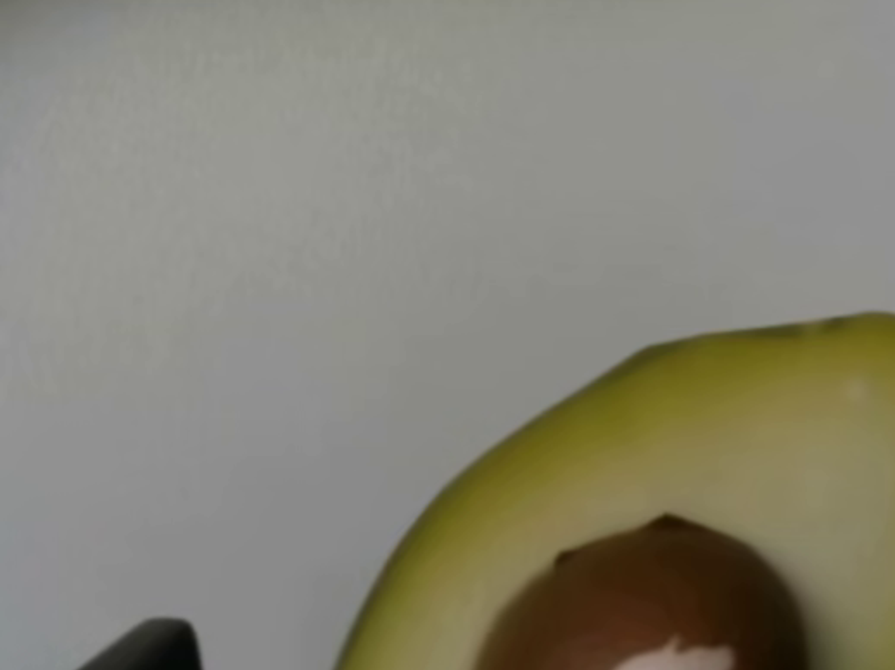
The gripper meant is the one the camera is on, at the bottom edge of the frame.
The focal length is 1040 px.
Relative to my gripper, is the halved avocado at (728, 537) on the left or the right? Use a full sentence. To reach the halved avocado at (728, 537), the hand has to go right.
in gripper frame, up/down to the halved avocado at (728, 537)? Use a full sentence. In the gripper's frame, the halved avocado at (728, 537)'s up/down displacement from the approach line is 1.5 centimeters up.
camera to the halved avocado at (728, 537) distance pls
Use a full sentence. The camera is separated from the halved avocado at (728, 537) by 11.4 centimeters.
